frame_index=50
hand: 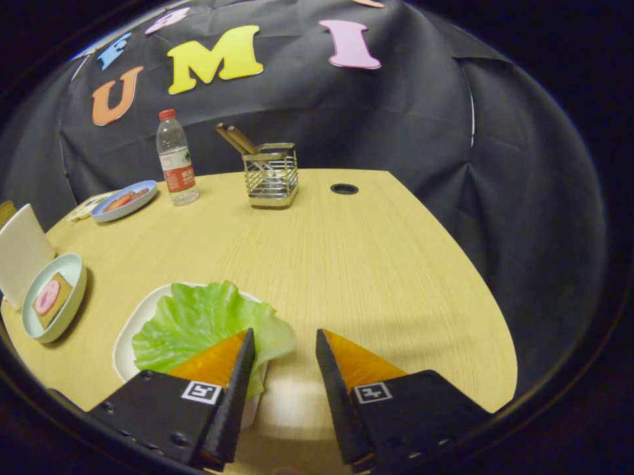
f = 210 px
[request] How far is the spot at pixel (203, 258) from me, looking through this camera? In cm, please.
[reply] around 24.2 cm
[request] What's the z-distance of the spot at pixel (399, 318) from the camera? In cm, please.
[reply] around 17.2 cm
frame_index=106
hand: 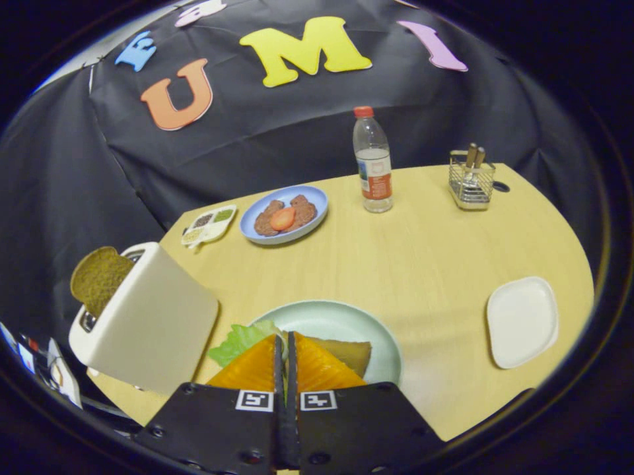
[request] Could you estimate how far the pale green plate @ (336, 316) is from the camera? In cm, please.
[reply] around 24.6 cm
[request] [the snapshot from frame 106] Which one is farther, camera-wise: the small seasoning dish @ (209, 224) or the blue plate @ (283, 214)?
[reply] the small seasoning dish
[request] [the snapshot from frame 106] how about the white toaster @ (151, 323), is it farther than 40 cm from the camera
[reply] nope
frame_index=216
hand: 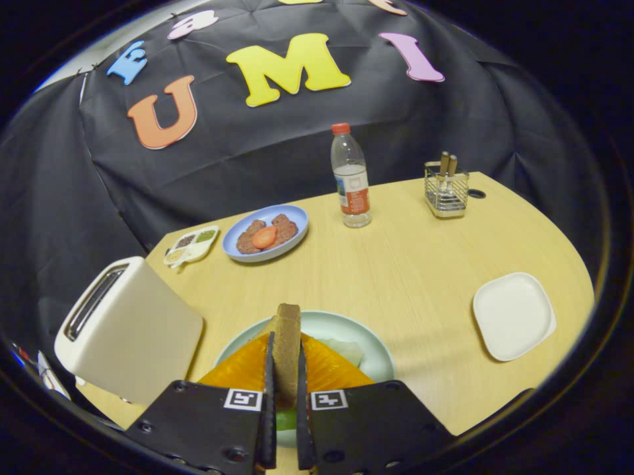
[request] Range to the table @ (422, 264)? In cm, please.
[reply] around 31.6 cm
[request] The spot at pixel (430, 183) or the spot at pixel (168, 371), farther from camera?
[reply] the spot at pixel (430, 183)
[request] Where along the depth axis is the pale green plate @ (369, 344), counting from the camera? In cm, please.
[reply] around 20.7 cm
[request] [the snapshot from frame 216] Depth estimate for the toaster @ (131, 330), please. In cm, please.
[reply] around 14.3 cm
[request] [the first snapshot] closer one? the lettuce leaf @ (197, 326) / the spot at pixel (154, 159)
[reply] the lettuce leaf @ (197, 326)
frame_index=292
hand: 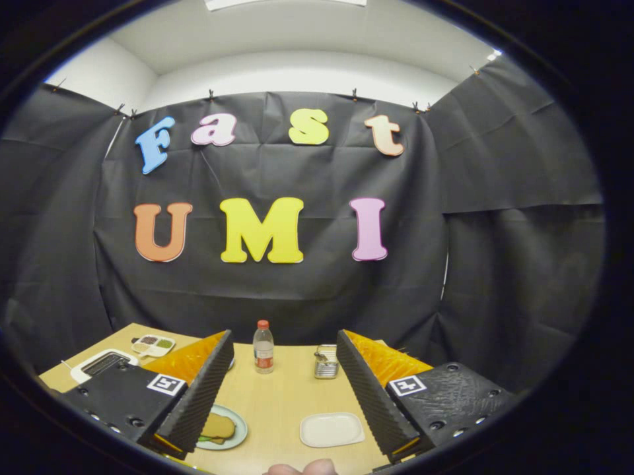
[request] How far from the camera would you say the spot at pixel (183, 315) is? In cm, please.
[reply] around 79.1 cm
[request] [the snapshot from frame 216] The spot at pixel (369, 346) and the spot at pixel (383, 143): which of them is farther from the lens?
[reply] the spot at pixel (383, 143)
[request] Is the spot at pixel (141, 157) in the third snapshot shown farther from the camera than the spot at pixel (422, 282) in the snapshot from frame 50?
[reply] yep
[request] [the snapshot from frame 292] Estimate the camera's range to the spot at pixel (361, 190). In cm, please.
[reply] around 93.8 cm
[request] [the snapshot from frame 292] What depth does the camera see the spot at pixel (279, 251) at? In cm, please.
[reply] around 89.9 cm
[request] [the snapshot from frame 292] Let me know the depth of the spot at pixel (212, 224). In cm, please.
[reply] around 86.9 cm
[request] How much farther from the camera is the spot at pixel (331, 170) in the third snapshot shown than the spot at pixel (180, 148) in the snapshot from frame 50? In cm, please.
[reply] 38.5 cm
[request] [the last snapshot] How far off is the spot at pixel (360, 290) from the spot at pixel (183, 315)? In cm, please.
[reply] around 84.9 cm
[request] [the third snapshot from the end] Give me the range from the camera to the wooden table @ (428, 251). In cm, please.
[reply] around 31.3 cm
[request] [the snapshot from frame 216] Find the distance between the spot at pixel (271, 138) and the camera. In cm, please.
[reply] around 63.1 cm
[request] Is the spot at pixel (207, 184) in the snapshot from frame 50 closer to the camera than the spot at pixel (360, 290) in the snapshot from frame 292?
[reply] yep
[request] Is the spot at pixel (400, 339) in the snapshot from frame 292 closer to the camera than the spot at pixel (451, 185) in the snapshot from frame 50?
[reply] nope
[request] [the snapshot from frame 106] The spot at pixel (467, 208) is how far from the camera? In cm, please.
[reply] around 35.5 cm
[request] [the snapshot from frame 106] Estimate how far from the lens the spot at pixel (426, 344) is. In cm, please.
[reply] around 19.4 cm
